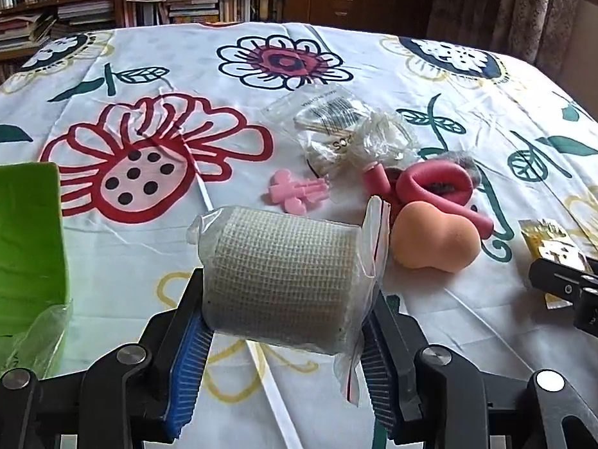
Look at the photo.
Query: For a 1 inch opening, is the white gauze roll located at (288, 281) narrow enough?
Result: No
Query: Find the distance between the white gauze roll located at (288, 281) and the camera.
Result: Maybe 4 inches.
